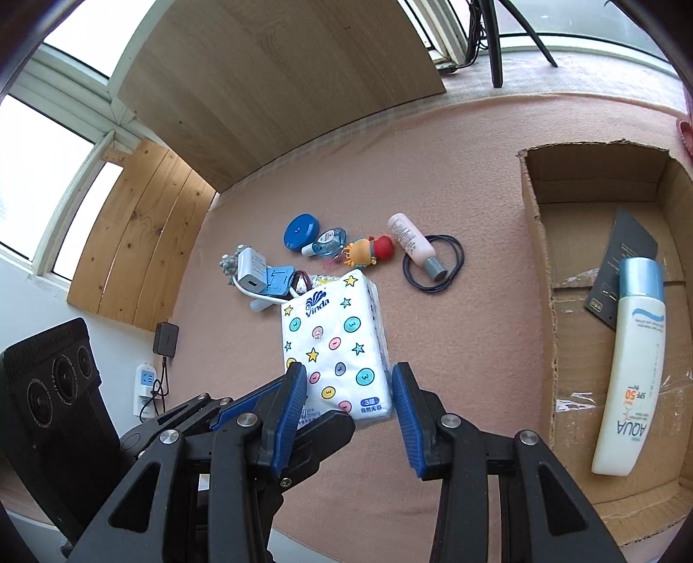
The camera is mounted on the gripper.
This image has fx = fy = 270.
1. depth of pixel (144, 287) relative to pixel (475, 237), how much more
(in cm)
From the camera, pixel (144, 287) is more distant than pixel (475, 237) by 25.4 cm.
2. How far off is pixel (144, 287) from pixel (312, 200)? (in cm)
The vector from pixel (312, 200) to pixel (144, 287) has a length of 42.7 cm.
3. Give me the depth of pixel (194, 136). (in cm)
Pixel (194, 136) is at a depth of 41.4 cm.
